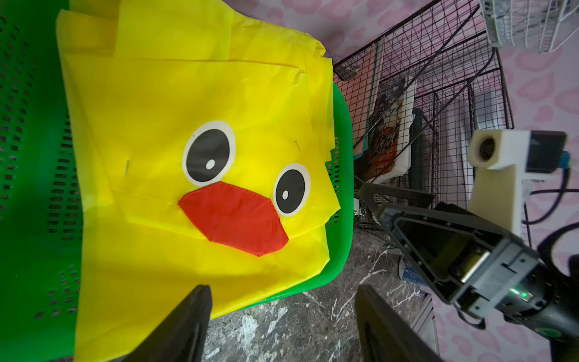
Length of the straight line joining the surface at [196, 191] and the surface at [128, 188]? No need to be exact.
5 cm
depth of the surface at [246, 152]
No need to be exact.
21 cm
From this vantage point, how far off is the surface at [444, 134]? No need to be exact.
42 cm
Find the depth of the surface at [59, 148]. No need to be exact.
18 cm
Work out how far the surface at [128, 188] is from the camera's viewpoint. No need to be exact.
16 cm
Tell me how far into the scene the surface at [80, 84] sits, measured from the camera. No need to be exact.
14 cm
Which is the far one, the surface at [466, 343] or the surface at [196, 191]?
the surface at [466, 343]
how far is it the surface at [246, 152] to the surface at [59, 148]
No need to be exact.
17 cm
